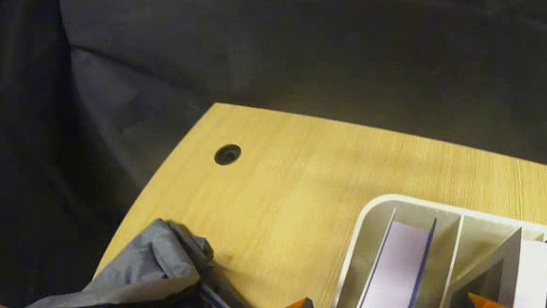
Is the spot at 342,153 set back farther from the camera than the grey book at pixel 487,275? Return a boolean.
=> true
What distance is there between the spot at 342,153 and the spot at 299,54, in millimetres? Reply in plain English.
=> The real-world distance between the spot at 342,153 and the spot at 299,54 is approximately 207 millimetres.
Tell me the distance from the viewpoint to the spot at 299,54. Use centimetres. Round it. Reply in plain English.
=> The spot at 299,54 sits 45 centimetres from the camera.
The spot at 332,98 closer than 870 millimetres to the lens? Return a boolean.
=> true
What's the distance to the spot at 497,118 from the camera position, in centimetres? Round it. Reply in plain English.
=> The spot at 497,118 is at a depth of 35 centimetres.
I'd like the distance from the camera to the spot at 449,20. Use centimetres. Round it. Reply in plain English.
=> From where the picture was taken, the spot at 449,20 is about 27 centimetres away.
